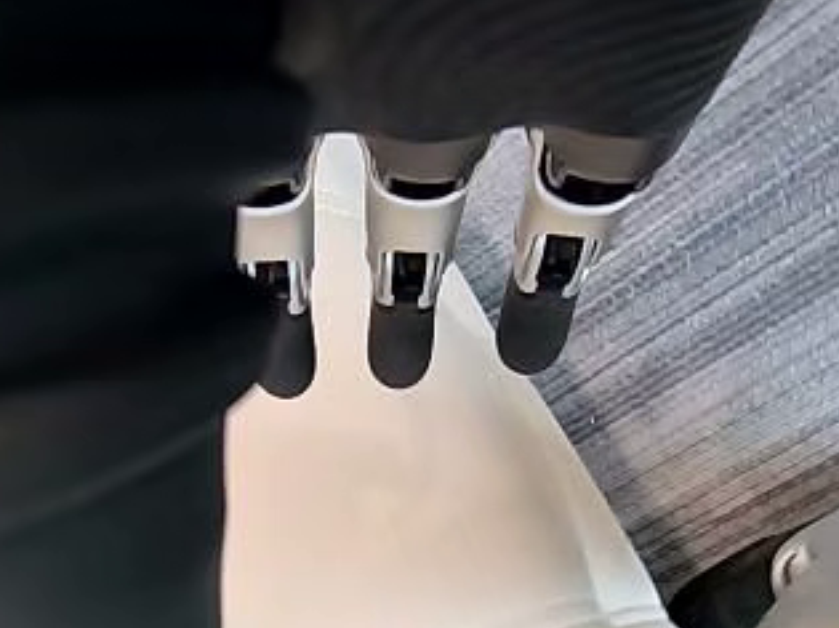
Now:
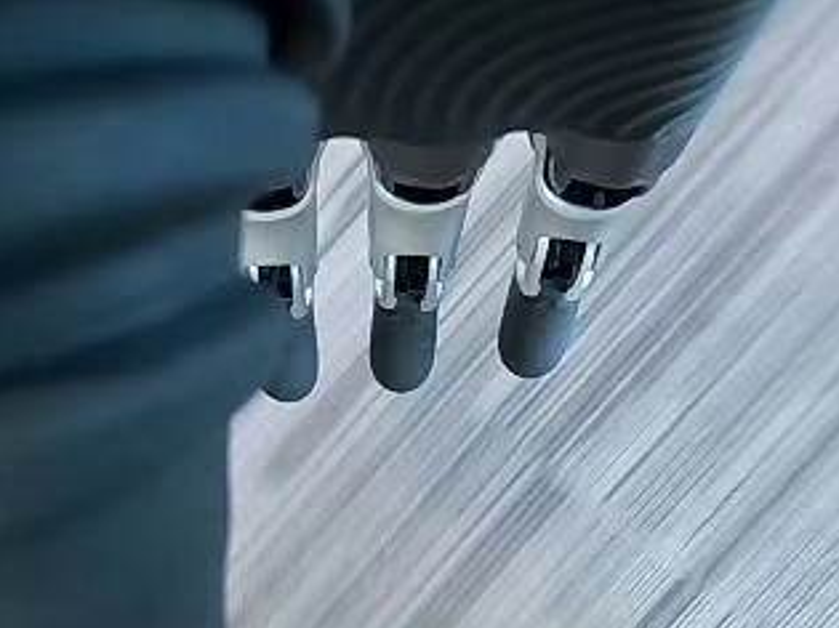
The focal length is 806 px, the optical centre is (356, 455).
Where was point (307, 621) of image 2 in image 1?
[701, 239]
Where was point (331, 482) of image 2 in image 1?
[768, 88]
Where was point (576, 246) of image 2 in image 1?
on the gripper
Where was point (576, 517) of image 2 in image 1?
out of view
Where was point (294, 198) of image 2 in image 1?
on the gripper
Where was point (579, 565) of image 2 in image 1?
out of view
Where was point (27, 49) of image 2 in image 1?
on the gripper
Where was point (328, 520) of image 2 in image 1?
[755, 131]
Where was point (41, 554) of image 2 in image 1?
on the gripper
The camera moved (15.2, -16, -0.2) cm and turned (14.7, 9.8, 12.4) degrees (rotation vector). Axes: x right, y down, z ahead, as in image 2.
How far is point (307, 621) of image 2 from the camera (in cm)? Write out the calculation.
Same point in image 1: (701, 239)
Lens distortion: small
Corrected for the turn = (701, 239) rotated by (-14.7, -9.8, -12.4) degrees = (510, 407)
Disparity in y = 407 − 621 = -214 px
Pixels from centre = 407 − 455 = -48 px
Depth = (focal length × move down − pixels from centre × move ahead) / disparity = (806 × (-16) − (-48) × (-0.2)) / (-214) = (-12896 − 9.6) / (-214) = -12905.6 / (-214) = 60.3 cm
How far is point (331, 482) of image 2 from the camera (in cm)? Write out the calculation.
Same point in image 1: (768, 88)
Lens distortion: small
Corrected for the turn = (768, 88) rotated by (-14.7, -9.8, -12.4) degrees = (527, 275)
Disparity in y = 275 − 482 = -207 px
Pixels from centre = 275 − 455 = -180 px
Depth = (focal length × move down − pixels from centre × move ahead) / disparity = (806 × (-16) − (-180) × (-0.2)) / (-207) = (-12896 − 36) / (-207) = -12932 / (-207) = 62.5 cm
